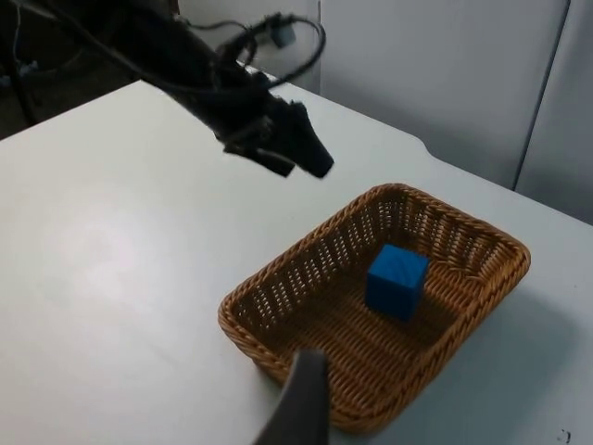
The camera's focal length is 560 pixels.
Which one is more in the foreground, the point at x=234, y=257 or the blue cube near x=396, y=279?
blue cube near x=396, y=279
